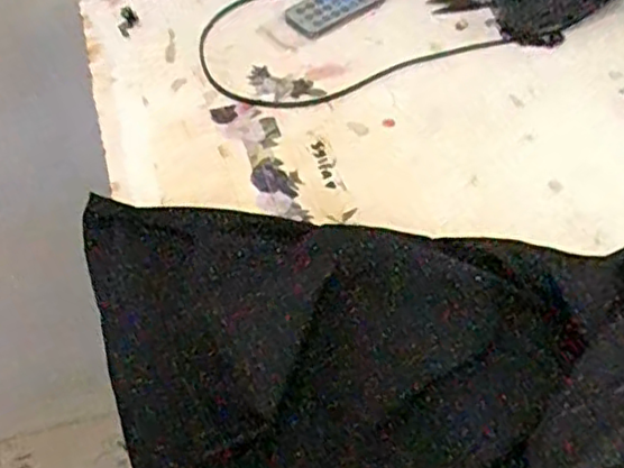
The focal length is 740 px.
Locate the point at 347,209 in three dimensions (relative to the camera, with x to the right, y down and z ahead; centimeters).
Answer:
(2.3, -1.6, 48.8)

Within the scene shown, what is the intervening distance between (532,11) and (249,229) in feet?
0.994

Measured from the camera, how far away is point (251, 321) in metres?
0.431

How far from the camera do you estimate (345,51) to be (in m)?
0.572

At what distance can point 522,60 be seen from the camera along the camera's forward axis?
1.877 feet

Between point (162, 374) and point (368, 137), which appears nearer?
point (162, 374)

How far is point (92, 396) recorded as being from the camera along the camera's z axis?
94.1cm

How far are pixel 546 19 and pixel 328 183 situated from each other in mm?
234

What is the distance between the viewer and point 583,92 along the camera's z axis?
0.552 meters

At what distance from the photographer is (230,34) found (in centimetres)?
58.1

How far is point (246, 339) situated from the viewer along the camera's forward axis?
0.430 m

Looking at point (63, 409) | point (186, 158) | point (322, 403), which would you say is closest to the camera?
point (322, 403)

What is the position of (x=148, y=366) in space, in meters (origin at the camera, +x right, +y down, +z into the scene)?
(-0.095, 0.077, 0.427)

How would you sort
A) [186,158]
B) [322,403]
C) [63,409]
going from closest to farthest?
1. [322,403]
2. [186,158]
3. [63,409]

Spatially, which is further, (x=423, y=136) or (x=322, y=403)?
(x=423, y=136)

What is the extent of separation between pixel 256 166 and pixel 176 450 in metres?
0.196

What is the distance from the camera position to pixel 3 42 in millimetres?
654

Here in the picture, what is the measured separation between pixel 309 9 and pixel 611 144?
0.249 metres

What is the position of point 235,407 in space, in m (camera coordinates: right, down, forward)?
(-0.044, 0.100, 0.422)

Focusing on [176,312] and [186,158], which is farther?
[186,158]

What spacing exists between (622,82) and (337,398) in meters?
0.323

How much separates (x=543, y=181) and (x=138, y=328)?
282 mm

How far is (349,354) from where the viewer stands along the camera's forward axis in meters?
0.425
